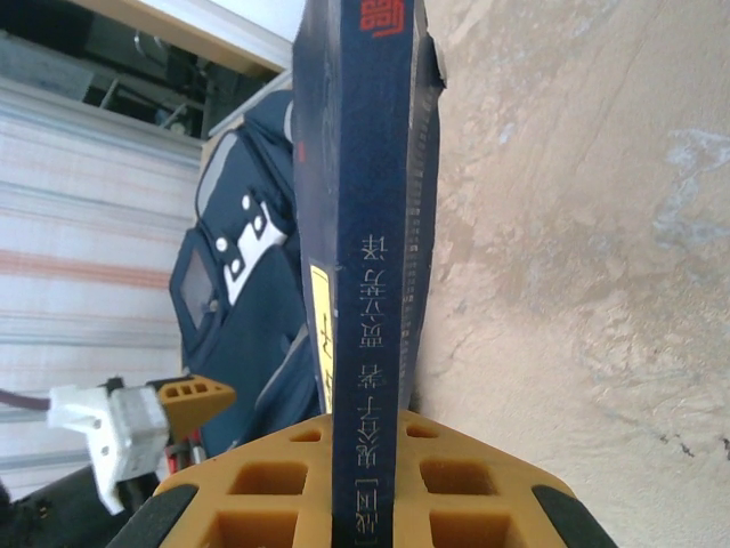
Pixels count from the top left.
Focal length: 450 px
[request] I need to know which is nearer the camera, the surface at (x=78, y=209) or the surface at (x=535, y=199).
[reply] the surface at (x=535, y=199)
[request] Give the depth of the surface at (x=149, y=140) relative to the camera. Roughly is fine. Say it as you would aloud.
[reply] seventy-eight centimetres
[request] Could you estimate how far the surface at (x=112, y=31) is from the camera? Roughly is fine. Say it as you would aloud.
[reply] two hundred sixty-five centimetres
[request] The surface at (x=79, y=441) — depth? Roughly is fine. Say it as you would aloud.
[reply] seventy-one centimetres
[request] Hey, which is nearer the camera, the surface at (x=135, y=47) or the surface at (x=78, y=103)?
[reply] the surface at (x=78, y=103)
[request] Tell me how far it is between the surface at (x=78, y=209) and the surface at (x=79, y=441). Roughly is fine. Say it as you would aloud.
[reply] thirty-seven centimetres
